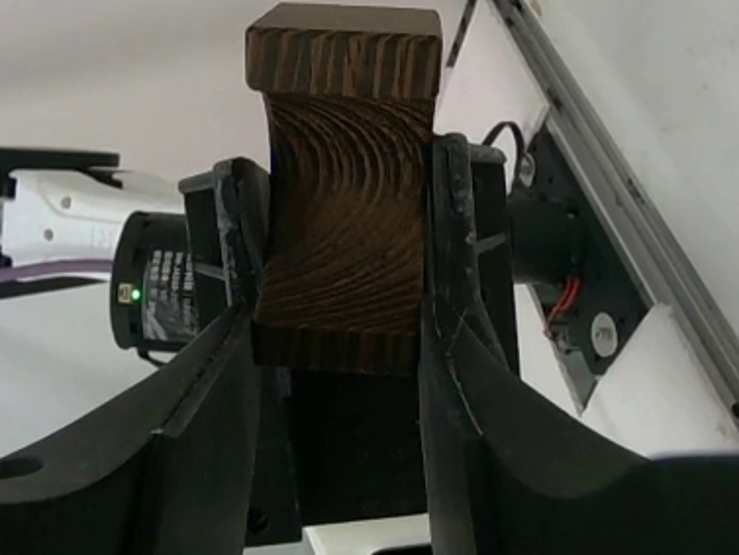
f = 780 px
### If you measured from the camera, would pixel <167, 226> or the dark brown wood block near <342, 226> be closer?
The dark brown wood block near <342, 226>.

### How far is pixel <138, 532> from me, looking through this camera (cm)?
7.3 cm.

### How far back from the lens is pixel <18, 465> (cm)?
7.4 cm.

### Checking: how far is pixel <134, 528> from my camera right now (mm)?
72 mm.

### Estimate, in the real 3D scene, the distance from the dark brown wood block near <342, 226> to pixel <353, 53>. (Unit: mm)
33 mm.

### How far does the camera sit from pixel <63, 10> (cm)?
66.9 cm.

